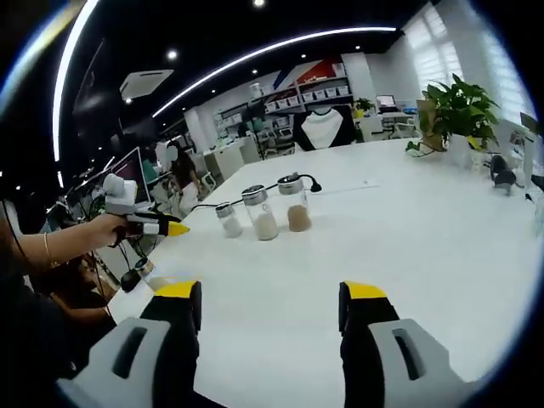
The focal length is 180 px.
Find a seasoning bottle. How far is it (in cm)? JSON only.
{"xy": [253, 195], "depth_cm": 37.1}
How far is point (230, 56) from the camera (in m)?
2.937
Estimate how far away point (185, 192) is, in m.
2.013
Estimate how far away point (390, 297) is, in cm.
19.1
